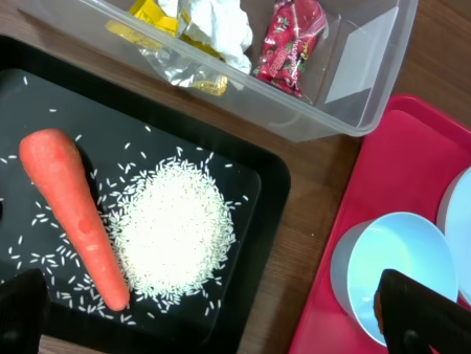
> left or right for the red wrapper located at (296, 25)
I'm going with right.
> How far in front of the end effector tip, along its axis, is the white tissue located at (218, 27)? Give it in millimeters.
238 mm ahead.
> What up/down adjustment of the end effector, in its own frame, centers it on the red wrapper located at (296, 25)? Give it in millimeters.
In the gripper's frame, the vertical correction needed to align with the red wrapper located at (296, 25) is 51 mm up.
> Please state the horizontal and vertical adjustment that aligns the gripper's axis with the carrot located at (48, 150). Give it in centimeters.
To center the carrot located at (48, 150) on the tool axis, the gripper moves 12.0 cm to the left and 2.5 cm down.
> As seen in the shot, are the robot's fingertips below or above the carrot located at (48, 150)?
In the shot, the robot's fingertips are below the carrot located at (48, 150).
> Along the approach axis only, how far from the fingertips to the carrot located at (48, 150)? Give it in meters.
Roughly 0.154 m ahead of the tips.
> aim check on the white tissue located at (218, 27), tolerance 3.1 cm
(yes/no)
no
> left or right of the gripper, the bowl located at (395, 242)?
Going by the photo, right.
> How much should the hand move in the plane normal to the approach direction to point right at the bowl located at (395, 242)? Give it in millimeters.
To line the gripper up with the bowl located at (395, 242) in its own frame, it should move 185 mm to the right and 149 mm down.
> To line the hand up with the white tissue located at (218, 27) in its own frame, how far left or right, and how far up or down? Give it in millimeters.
Go 3 mm to the right and 52 mm up.
